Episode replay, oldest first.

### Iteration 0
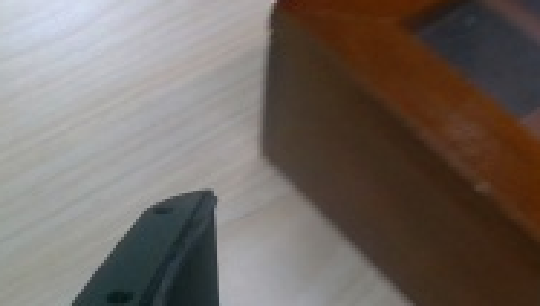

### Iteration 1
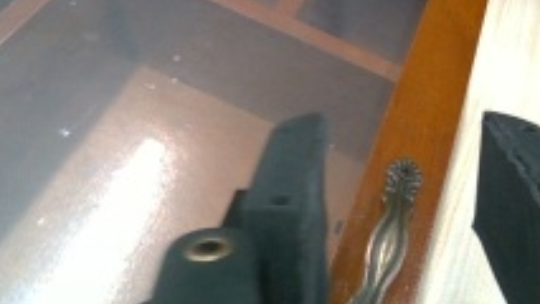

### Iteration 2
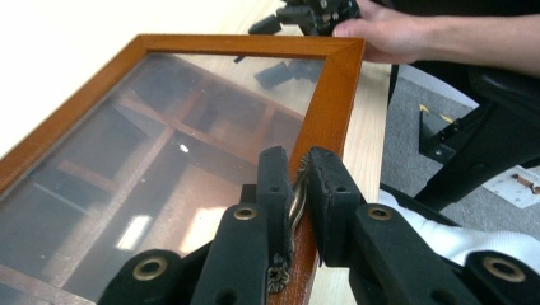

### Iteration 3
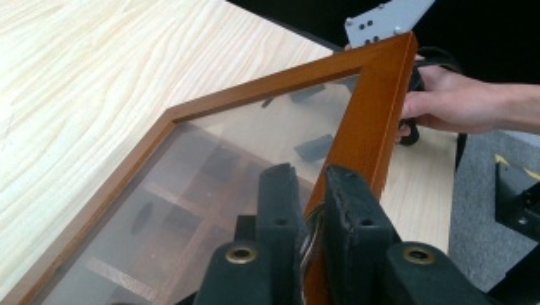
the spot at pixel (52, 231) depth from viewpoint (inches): 11.1
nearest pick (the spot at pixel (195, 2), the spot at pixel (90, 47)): spot at pixel (90, 47)
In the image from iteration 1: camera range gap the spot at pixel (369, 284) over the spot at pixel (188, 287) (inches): 2.3
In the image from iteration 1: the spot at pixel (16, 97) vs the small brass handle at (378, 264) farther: spot at pixel (16, 97)
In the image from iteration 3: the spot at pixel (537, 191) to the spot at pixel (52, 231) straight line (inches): 65.9
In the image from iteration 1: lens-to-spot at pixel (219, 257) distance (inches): 2.8
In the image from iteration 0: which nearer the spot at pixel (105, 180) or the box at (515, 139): box at (515, 139)
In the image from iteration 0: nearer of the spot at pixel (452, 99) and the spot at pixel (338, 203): spot at pixel (452, 99)
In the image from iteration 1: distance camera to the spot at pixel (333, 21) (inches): 7.7
